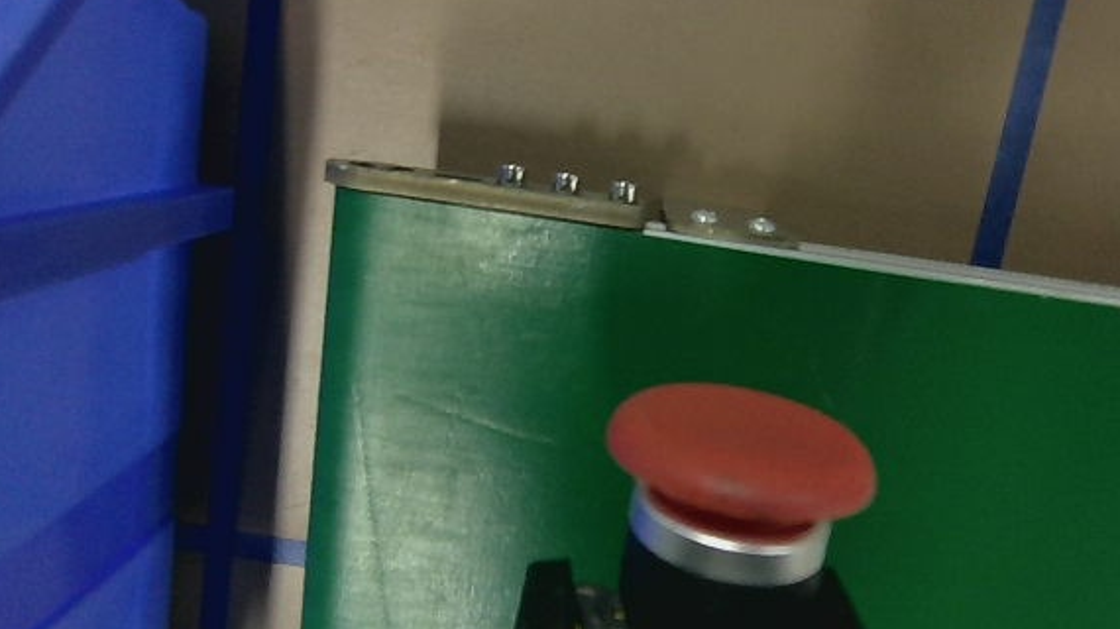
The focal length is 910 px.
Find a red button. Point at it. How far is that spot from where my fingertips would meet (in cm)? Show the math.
Where the fingertips would meet: pixel (694, 617), depth ≈ 16.0 cm
Red button: pixel (729, 453), depth ≈ 13.4 cm
Ahead = object depth - fingertip depth = 13.4 - 16.0 = -2.6 cm
Right of the fingertips ≈ 0.3 cm
Down from the fingertips ≈ -3.4 cm
Distance = √(ahead² + right² + down²) = √((-2.6)² + 0.3² + (-3.4)²) = 4.3 cm
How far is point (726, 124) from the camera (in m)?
0.286
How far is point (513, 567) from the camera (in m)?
0.246
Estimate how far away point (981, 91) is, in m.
0.282
